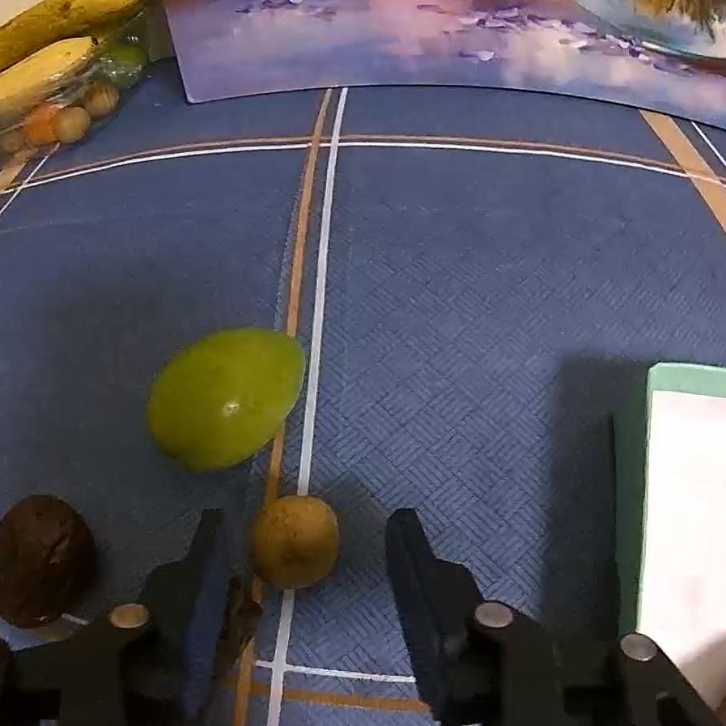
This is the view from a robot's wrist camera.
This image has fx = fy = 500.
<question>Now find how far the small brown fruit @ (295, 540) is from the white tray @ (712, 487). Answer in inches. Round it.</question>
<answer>Close to 5 in.</answer>
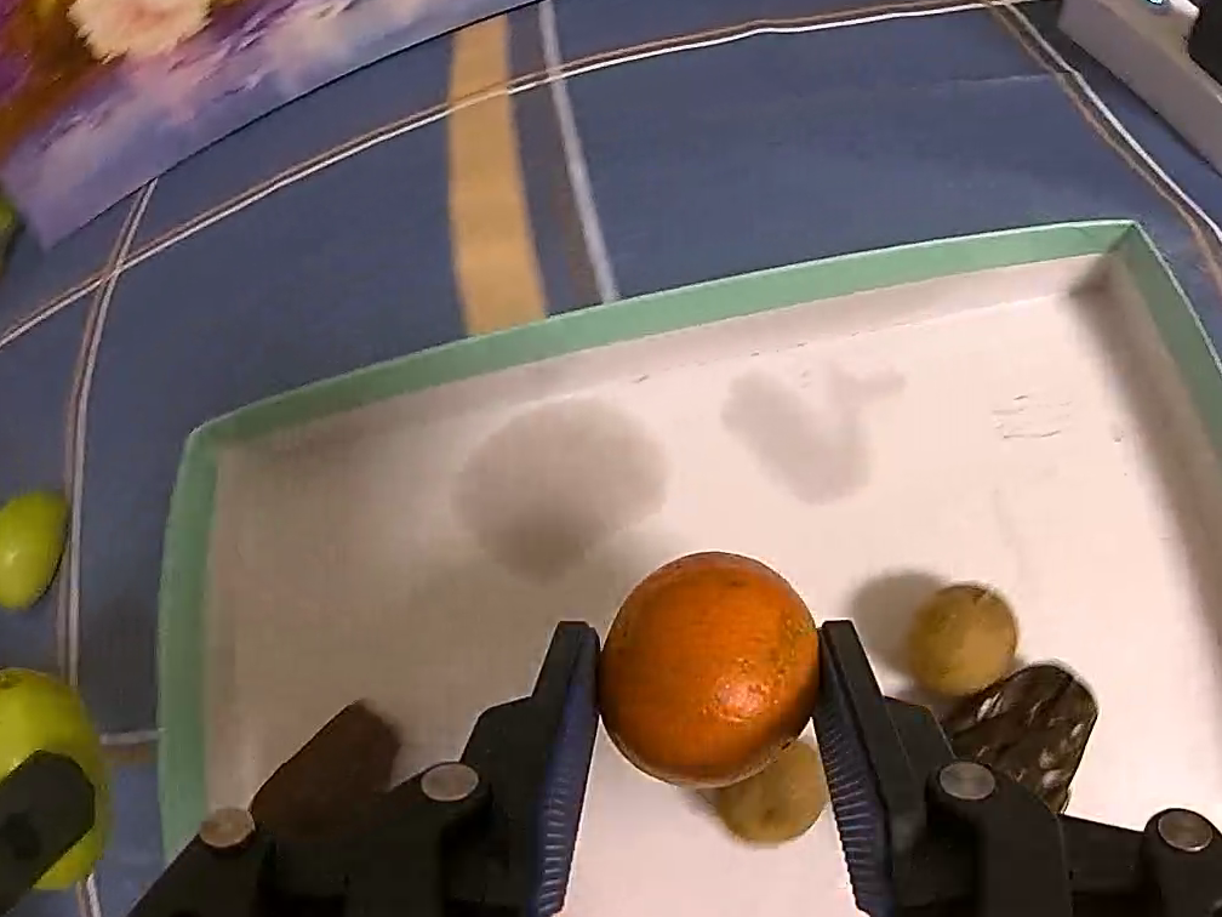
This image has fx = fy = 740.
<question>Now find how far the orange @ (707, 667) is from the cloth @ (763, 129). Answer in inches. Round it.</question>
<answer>Close to 8 in.</answer>
